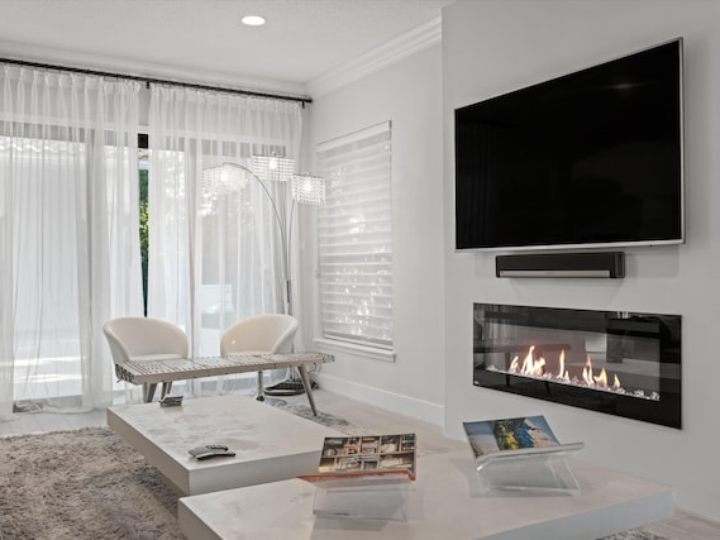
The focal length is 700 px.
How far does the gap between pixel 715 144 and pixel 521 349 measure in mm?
1482

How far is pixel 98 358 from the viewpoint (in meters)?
5.26

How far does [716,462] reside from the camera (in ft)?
9.20

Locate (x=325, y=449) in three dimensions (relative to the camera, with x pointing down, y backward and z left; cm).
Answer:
(48, -187, 9)

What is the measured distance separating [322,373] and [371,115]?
2255 millimetres

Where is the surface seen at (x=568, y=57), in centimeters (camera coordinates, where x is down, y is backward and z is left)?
(-107, -350, -105)

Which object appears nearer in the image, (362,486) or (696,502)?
(362,486)

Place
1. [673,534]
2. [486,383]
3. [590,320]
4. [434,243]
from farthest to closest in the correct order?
[434,243], [486,383], [590,320], [673,534]

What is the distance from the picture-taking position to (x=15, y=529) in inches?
110

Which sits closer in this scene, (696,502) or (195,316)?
(696,502)

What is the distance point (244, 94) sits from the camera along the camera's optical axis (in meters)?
6.02

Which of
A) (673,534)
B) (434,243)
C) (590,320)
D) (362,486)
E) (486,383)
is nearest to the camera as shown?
(362,486)

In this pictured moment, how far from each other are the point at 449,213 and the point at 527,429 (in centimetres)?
244

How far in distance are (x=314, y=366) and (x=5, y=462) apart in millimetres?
2813

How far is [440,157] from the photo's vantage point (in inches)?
183

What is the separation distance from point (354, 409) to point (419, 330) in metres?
0.84

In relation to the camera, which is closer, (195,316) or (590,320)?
(590,320)

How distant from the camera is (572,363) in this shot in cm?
349

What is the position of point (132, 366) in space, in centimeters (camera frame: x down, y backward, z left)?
(61, -440, 144)

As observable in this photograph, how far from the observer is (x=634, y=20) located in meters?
3.14

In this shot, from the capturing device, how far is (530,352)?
3750mm

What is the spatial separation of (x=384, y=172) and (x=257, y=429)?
2.73 meters

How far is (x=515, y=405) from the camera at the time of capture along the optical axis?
380 cm
